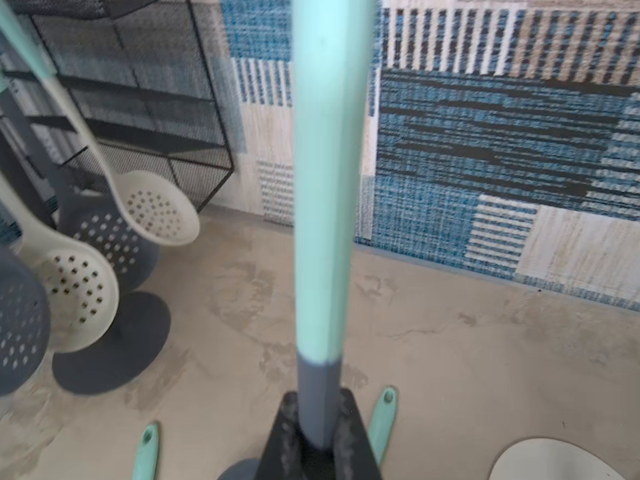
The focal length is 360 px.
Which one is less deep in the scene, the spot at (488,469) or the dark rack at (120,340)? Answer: the spot at (488,469)
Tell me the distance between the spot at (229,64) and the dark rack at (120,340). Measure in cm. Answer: ~37.6 centimeters
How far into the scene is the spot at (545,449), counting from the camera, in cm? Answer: ~36.0 centimeters
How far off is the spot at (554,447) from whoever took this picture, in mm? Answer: ~361 millimeters
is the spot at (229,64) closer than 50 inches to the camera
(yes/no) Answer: yes
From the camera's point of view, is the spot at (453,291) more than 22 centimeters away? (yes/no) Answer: yes
